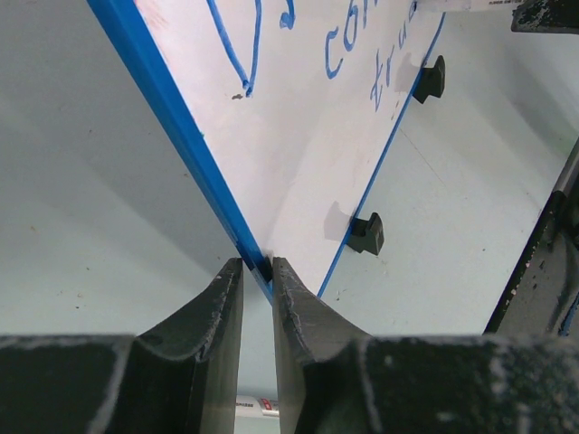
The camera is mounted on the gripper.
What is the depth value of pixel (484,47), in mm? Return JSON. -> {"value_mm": 397}
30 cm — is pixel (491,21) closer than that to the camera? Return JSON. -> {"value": false}
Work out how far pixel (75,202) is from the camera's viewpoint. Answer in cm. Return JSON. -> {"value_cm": 20.0}
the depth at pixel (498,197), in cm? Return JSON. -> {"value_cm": 35.3}
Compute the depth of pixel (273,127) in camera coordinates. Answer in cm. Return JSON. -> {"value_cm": 12.4}
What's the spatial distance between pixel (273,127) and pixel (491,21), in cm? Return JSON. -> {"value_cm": 39.8}
